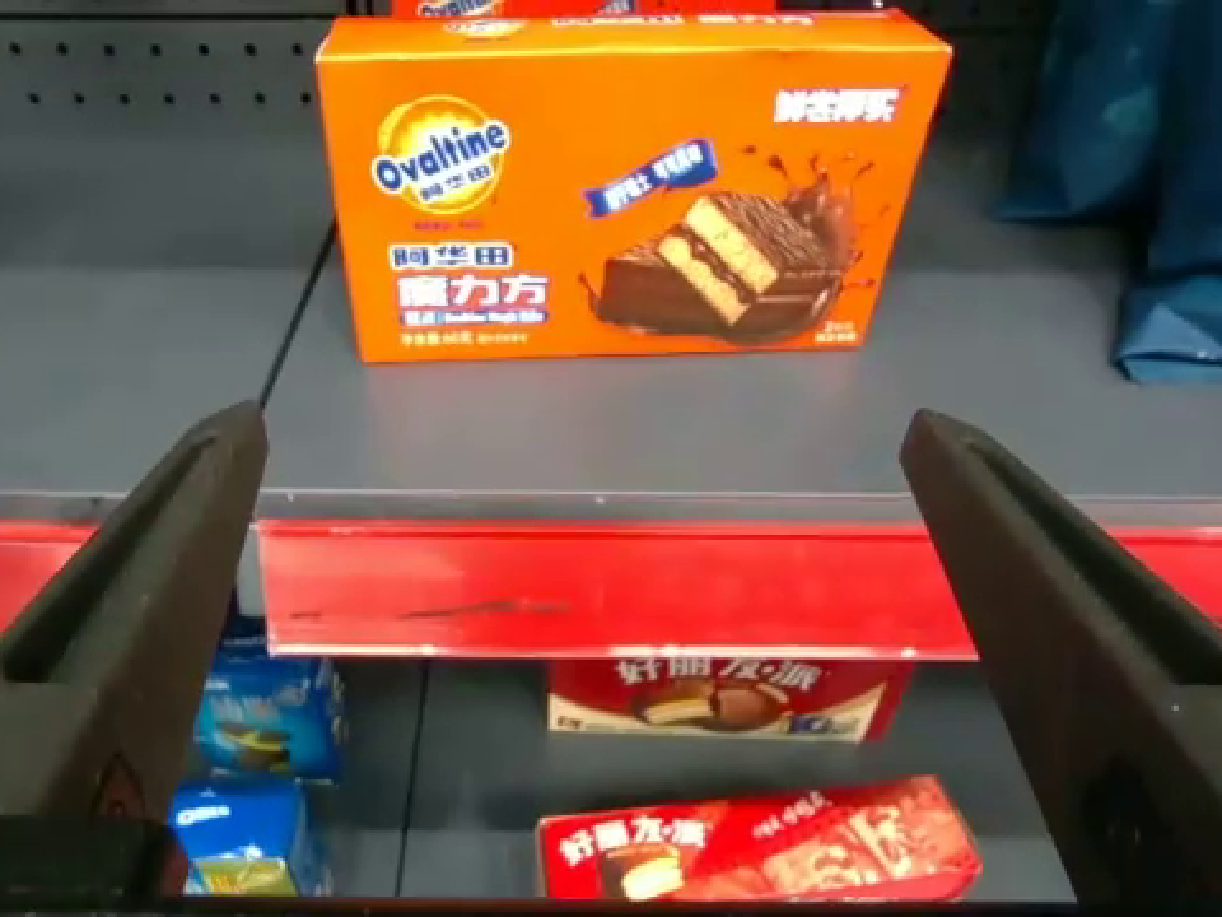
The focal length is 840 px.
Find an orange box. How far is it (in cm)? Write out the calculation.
Position in the image: (622, 179)
Opposite edges: (333, 190), (909, 182)
Size in pixels = √((909 − 333)² + (190 − 182)²) = 576 px
Real size ≈ 21.2 cm
Distance from the camera = focal length × real size ÷ size in pixels = 840 × 21.2 ÷ 576 = 30.9 cm
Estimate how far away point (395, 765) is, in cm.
58.0
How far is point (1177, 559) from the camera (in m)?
0.255
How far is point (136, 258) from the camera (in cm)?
36.5
